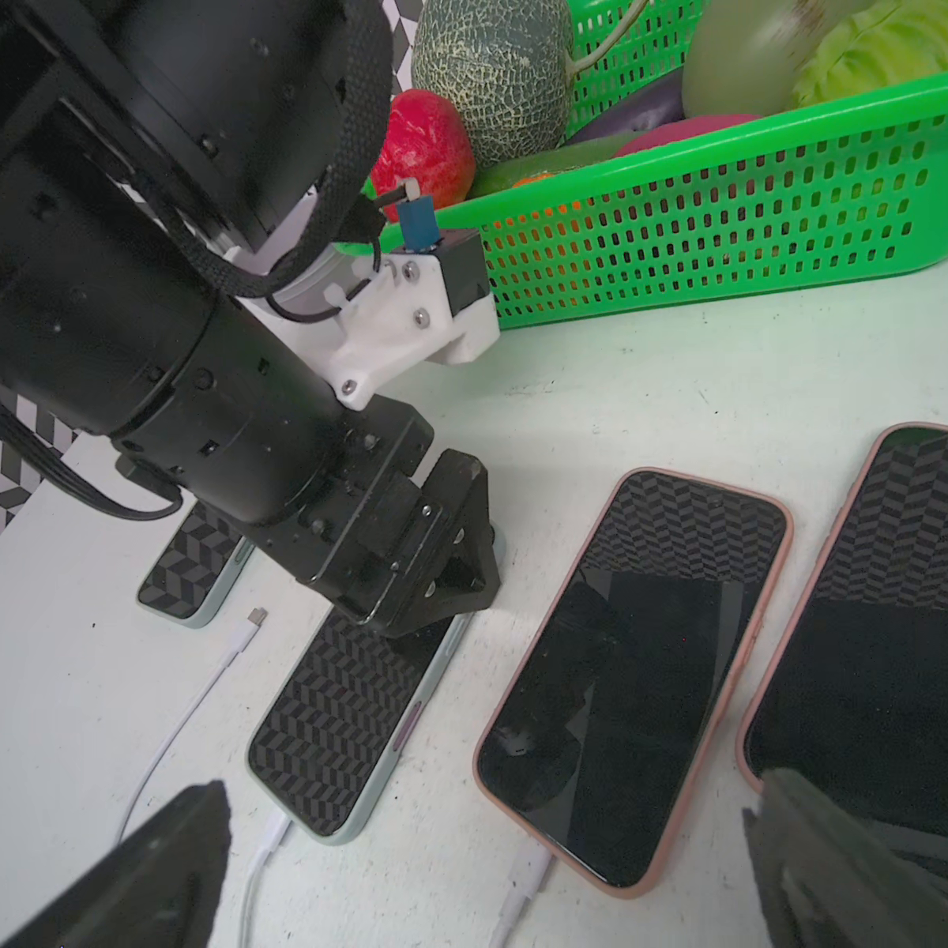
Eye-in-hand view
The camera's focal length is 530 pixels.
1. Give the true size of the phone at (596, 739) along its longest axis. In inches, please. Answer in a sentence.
The longest measurement of the phone at (596, 739) is around 5.7 inches.
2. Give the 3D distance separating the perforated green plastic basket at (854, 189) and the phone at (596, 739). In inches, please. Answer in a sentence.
A straight line from the perforated green plastic basket at (854, 189) to the phone at (596, 739) would be 9.2 inches long.
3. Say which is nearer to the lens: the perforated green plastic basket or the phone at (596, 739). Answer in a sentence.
Measured from the camera, the closer of the perforated green plastic basket and the phone at (596, 739) is the phone.
